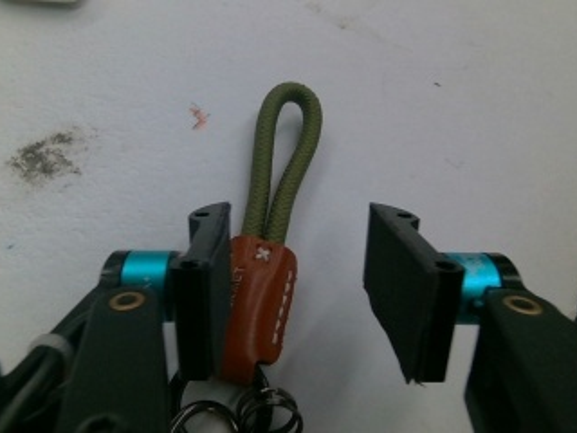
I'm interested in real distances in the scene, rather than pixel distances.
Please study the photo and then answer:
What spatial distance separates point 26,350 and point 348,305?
9.4 centimetres

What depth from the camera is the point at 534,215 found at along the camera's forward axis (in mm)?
157

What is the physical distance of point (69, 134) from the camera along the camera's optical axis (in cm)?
13.5

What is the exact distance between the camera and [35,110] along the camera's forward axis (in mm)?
137

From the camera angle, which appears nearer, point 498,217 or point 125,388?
point 125,388

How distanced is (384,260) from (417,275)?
1.6 centimetres

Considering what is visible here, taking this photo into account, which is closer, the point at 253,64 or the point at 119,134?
the point at 119,134

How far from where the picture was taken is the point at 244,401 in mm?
105

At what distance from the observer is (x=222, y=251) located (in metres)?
0.082

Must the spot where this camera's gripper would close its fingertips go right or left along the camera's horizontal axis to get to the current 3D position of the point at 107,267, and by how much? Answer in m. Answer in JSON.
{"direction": "left", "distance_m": 0.038}

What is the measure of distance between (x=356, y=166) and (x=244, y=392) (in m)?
0.089

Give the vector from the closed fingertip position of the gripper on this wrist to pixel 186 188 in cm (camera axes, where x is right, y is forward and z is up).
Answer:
(-3.7, 2.0, 1.7)

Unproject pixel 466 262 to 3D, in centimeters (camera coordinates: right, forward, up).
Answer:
(3.6, 8.1, -0.9)

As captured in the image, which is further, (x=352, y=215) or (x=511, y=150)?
(x=511, y=150)

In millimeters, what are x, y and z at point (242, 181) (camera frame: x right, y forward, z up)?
(-17, 139, 13)

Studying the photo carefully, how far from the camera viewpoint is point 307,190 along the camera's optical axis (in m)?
0.143

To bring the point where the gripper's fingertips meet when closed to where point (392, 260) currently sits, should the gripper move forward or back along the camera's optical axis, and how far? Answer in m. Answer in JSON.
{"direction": "back", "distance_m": 0.027}

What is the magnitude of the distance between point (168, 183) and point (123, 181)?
0.015m

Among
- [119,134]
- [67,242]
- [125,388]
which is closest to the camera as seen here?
[125,388]

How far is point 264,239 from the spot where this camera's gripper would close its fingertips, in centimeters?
1.4

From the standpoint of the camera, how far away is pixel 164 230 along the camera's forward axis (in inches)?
4.92

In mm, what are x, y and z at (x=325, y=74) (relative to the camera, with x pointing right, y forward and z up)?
(16, 172, 62)

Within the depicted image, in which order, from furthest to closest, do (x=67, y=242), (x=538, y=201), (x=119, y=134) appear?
(x=538, y=201)
(x=119, y=134)
(x=67, y=242)

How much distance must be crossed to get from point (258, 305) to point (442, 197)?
8.6 cm

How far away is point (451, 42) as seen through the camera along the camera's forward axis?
20.0 cm

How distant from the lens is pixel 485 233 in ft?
0.486
